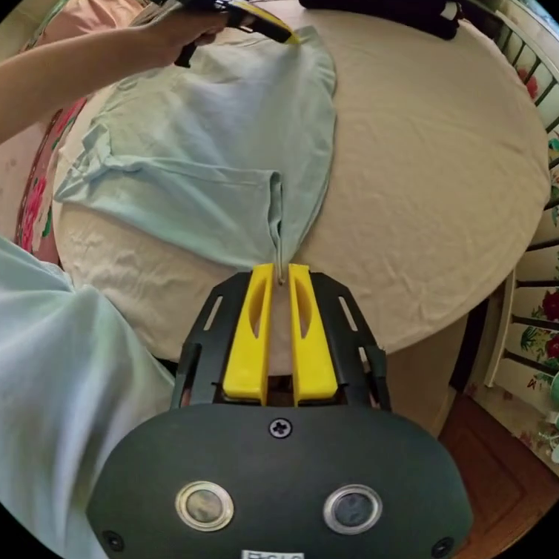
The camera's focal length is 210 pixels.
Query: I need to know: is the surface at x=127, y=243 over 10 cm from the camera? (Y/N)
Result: Y.
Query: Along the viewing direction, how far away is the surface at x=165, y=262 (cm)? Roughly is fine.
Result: Approximately 24 cm.
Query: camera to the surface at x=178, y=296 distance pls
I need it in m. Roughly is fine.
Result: Approximately 0.24 m.
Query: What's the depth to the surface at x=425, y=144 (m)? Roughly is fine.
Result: Approximately 0.18 m.
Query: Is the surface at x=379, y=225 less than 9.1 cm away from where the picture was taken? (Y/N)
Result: N.
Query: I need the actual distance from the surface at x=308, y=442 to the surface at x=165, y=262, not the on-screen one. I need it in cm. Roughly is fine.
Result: Approximately 26 cm.
